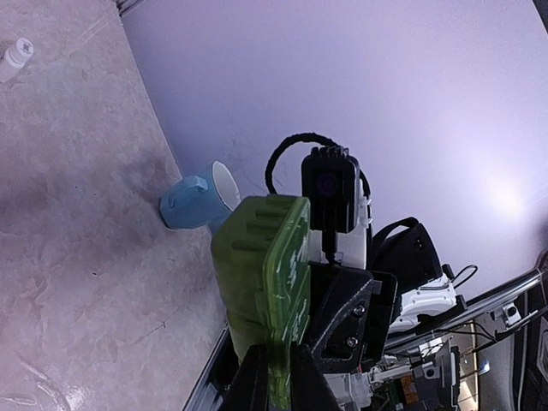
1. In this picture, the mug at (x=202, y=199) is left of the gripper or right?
Left.
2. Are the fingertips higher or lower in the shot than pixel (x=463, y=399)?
Higher.
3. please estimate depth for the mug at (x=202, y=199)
0.411 m.
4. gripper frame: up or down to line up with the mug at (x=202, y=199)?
Down.
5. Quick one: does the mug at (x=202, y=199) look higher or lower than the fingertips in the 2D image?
Higher.
